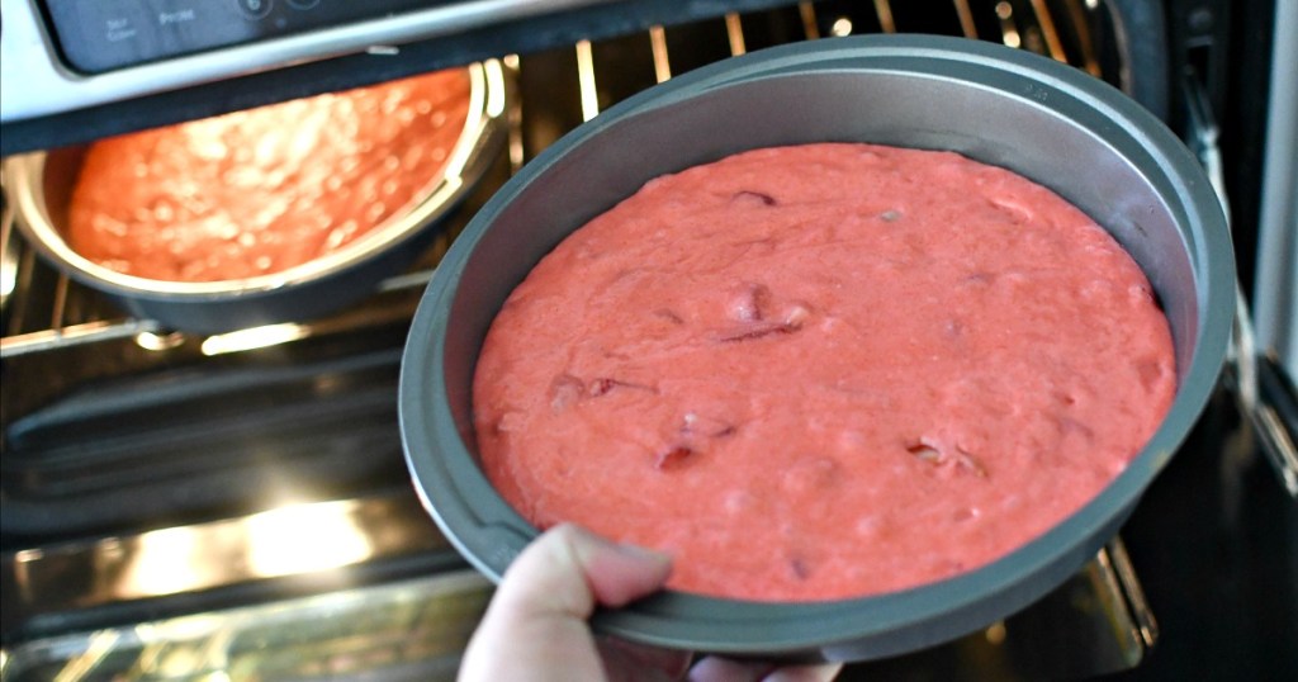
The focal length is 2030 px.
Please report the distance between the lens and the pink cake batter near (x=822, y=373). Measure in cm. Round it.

Around 61 centimeters

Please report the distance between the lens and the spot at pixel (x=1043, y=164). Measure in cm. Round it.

Around 66 centimeters

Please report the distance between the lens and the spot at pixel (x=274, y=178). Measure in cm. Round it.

Around 88 centimeters

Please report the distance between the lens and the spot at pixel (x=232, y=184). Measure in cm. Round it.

Around 88 centimeters

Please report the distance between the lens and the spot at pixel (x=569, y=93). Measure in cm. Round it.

Around 90 centimeters

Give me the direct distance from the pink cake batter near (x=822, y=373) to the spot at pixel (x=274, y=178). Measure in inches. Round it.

Around 14 inches

